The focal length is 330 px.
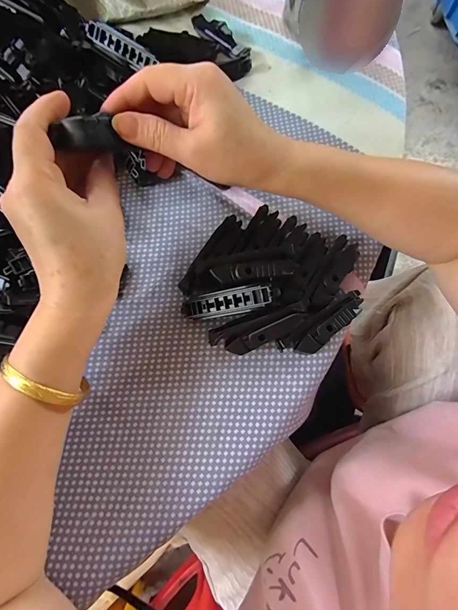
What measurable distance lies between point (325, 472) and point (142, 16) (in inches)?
20.26

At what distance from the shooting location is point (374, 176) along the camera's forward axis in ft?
0.788

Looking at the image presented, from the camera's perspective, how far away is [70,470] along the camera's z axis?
24.7 cm

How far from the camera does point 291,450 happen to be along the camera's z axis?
0.373 meters

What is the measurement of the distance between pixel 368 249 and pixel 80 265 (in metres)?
0.237

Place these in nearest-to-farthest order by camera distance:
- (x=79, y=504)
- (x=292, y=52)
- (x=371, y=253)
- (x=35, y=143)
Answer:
(x=35, y=143) → (x=79, y=504) → (x=371, y=253) → (x=292, y=52)

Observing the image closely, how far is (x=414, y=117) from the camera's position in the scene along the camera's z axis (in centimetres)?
136.8

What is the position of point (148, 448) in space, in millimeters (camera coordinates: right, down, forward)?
(-61, 109, 250)

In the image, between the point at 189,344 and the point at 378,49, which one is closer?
the point at 189,344

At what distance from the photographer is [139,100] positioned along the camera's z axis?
208 mm

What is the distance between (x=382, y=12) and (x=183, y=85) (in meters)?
0.234

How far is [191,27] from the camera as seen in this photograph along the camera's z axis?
358mm

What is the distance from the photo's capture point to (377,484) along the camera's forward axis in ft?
0.855

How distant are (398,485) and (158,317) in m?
0.226

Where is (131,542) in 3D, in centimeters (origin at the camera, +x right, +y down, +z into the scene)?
(-6.9, 16.8, 23.4)

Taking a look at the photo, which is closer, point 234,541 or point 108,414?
point 108,414

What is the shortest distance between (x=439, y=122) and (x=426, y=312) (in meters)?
1.436

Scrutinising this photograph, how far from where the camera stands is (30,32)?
1.019ft

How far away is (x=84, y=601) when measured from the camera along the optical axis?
0.744 ft

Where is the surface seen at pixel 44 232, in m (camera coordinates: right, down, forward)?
(-0.103, -0.041, 0.183)

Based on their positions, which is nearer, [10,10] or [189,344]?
[189,344]

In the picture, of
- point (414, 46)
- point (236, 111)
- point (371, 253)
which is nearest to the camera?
point (236, 111)

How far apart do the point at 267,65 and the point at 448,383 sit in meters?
0.387
